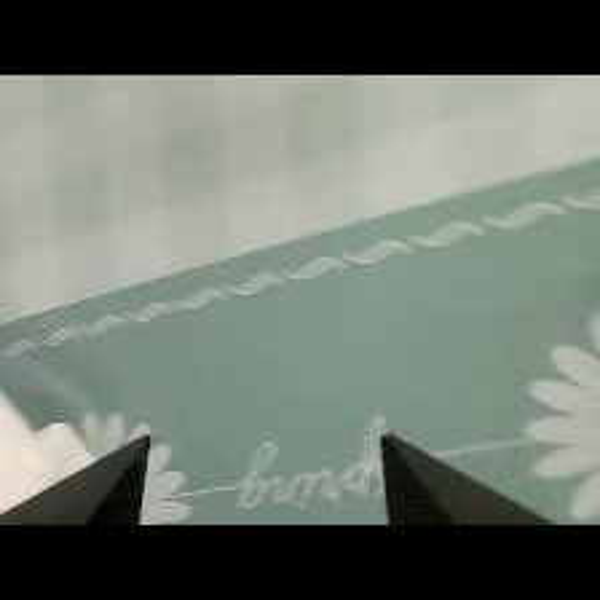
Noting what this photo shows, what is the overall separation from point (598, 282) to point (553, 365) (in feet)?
0.15

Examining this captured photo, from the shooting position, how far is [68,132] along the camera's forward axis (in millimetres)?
406

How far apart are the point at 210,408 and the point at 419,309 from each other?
140mm

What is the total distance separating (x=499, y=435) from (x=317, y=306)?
118 mm

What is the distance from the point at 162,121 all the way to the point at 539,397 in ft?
0.88

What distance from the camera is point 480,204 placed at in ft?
1.03

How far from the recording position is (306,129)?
0.34 m

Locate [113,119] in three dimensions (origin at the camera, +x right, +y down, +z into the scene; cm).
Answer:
(-9.4, -13.7, 39.2)

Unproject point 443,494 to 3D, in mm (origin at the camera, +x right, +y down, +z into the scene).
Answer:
(44, 39, 149)

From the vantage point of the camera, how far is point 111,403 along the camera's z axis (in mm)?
406

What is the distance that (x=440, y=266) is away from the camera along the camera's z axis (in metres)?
0.32

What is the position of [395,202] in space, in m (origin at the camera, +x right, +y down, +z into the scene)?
(0.072, -0.070, 0.330)

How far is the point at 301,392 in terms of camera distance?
356 mm

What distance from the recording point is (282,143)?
13.82 inches

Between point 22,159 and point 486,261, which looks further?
point 22,159

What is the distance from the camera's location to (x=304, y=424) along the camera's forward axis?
356 millimetres

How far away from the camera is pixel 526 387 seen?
309mm

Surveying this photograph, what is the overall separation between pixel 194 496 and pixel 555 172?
0.27m

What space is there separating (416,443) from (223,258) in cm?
15.4
